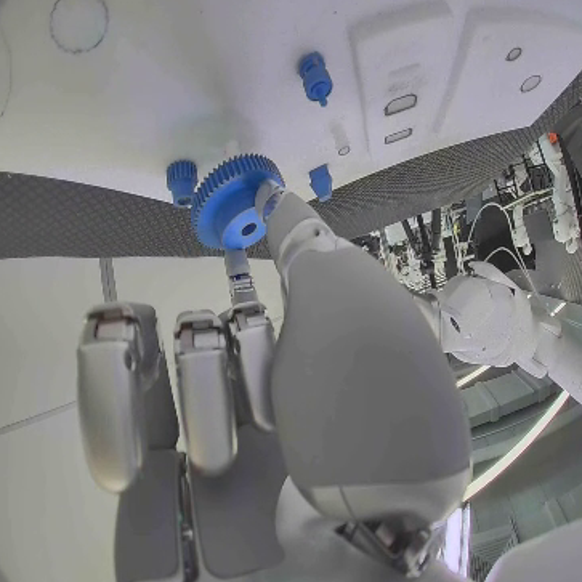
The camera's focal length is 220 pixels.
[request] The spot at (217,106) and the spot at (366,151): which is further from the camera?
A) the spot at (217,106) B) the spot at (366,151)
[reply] B
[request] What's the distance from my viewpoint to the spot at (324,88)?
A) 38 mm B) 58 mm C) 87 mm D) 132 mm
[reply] C
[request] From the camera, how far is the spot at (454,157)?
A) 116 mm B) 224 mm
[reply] B
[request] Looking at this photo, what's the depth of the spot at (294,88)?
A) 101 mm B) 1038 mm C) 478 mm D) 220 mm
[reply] A
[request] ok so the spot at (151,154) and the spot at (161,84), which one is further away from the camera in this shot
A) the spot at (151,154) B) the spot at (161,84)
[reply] A
